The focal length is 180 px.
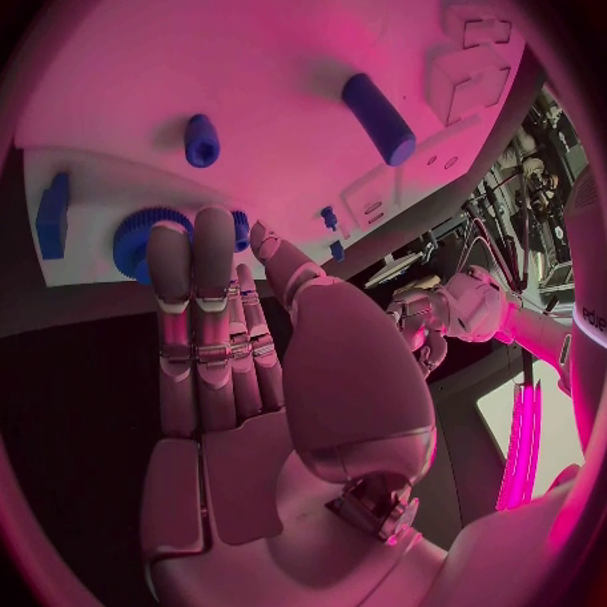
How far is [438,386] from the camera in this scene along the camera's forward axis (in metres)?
2.487

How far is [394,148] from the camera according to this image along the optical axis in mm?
62

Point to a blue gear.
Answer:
(132,244)

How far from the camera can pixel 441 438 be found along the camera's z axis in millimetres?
1589

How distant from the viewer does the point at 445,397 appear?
2.159 m
